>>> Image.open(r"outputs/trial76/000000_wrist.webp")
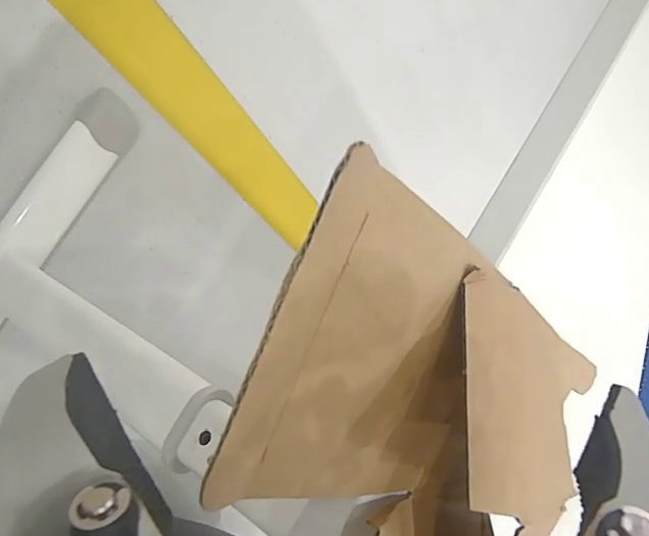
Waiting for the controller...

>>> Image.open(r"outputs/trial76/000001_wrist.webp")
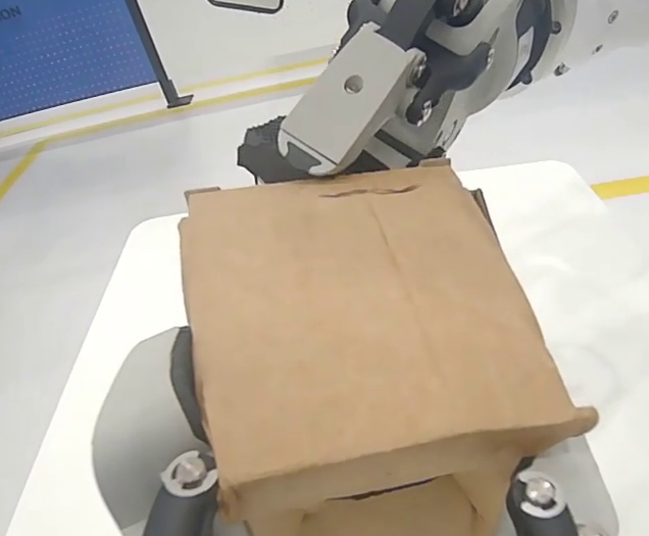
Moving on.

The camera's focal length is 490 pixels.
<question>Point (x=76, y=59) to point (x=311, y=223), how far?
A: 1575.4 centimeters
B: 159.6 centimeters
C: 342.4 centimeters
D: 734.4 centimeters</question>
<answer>C</answer>
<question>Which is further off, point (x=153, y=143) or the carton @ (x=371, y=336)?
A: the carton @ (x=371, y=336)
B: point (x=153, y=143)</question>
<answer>B</answer>
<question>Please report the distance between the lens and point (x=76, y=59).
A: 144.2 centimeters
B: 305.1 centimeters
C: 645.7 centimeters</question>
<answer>B</answer>
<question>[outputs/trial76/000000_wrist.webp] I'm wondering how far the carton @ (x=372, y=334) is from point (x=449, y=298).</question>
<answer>2.7 centimeters</answer>
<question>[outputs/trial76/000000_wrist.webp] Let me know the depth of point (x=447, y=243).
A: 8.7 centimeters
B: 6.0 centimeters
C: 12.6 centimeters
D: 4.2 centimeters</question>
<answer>C</answer>
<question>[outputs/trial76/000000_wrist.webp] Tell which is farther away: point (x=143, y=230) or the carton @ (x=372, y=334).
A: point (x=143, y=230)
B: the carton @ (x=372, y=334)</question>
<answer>A</answer>
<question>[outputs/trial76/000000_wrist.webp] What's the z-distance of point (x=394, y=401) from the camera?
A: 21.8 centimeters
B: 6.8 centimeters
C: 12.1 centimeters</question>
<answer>C</answer>
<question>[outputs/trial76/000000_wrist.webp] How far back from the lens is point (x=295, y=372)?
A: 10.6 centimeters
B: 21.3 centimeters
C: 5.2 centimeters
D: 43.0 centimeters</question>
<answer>A</answer>
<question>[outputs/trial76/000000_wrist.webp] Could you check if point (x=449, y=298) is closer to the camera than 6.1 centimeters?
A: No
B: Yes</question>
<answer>A</answer>
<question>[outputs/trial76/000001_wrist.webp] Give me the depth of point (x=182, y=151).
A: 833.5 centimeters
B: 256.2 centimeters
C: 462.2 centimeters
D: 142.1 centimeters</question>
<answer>B</answer>
